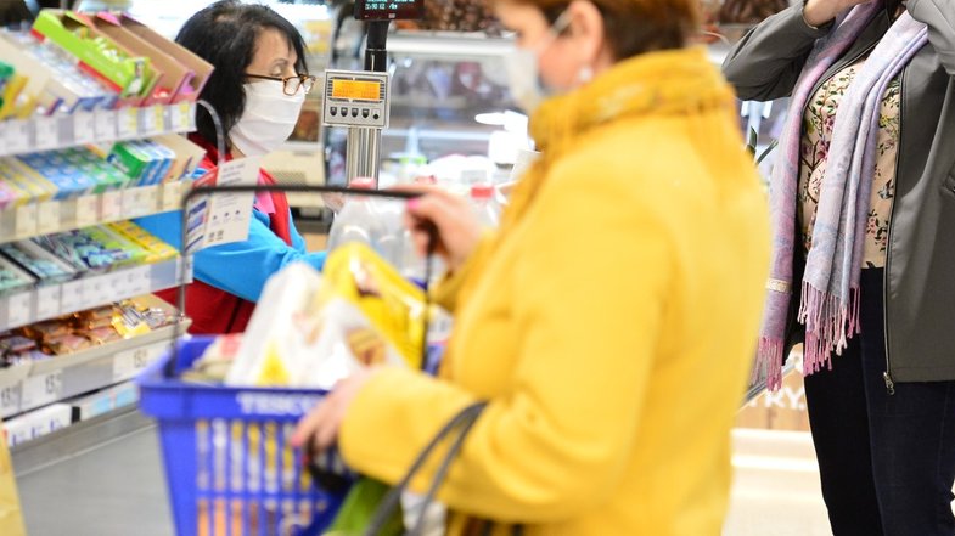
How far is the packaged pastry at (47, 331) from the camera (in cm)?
478.1
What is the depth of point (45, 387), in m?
4.570
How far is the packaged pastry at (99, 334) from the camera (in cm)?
490.8
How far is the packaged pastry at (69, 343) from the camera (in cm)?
475.0
